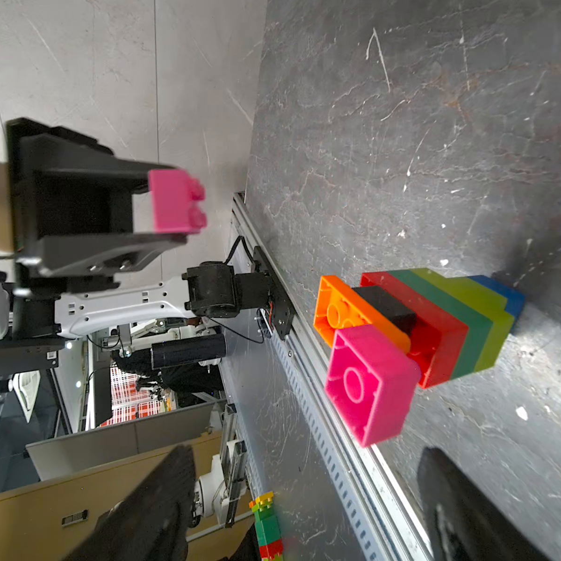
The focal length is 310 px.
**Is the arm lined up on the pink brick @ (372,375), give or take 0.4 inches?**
Nope

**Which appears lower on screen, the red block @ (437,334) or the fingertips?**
In the 2D image, the fingertips appear lower than the red block @ (437,334).

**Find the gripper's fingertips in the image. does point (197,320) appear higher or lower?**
In the image, point (197,320) appears higher than the gripper's fingertips.

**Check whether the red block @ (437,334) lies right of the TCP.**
Yep

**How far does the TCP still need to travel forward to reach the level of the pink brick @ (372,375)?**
Close to 1.4 inches.

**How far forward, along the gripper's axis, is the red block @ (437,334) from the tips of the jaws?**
2.5 inches ahead.

